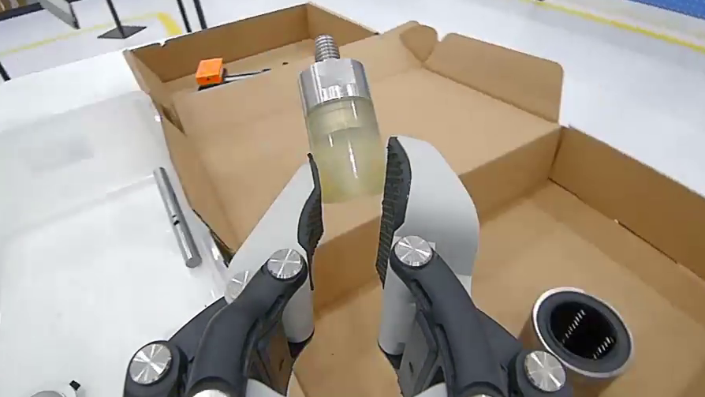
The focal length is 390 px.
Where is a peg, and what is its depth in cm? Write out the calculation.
Location: (340, 120)
Edges: (305, 123), (374, 111)
Span in pixels = sqrt((374 - 305)**2 + (123 - 111)**2) = 70 px
Actual span ~ 2.3 cm
Distance = focal length * actual span / span in pixels = 390 * 2.3 / 70 = 12.8 cm
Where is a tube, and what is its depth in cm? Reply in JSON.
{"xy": [581, 338], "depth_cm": 21.6}
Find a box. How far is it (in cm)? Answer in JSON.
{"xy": [682, 227], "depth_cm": 29.0}
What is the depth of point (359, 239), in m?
0.28
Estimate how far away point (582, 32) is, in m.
2.24
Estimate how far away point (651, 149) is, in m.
1.42
